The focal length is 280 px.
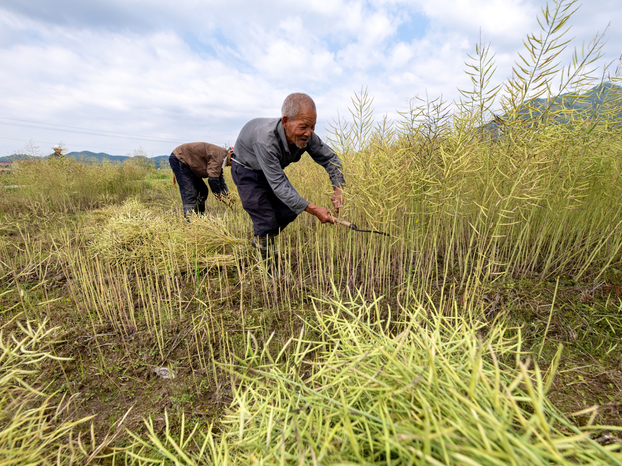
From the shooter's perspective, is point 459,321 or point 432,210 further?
point 432,210

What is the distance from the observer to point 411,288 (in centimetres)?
193

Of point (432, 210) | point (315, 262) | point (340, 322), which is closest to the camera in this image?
point (340, 322)

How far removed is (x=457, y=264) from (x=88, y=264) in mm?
3302

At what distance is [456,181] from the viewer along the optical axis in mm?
1912

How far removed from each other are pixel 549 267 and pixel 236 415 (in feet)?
8.64

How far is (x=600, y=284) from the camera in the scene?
6.29ft

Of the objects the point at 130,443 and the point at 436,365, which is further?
the point at 130,443

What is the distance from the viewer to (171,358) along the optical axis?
5.39 feet

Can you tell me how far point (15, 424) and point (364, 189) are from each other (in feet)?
5.67

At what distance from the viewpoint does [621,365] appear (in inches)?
55.1

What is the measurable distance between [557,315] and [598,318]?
0.22 m

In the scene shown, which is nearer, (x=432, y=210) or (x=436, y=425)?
(x=436, y=425)

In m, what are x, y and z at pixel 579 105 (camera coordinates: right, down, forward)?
(1.99, -0.95, 2.09)

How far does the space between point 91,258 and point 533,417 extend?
343 cm

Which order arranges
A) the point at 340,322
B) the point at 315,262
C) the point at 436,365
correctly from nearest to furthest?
1. the point at 436,365
2. the point at 340,322
3. the point at 315,262

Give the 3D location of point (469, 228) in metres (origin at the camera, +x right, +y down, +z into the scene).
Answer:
(1.45, -0.04, 2.57)

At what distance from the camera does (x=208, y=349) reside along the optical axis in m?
1.68

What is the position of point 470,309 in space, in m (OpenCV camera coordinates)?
(0.64, 0.31, 1.14)

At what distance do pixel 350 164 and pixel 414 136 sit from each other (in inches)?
19.3

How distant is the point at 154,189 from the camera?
28.0 feet

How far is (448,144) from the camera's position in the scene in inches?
74.8

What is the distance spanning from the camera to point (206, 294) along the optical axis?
7.56 ft
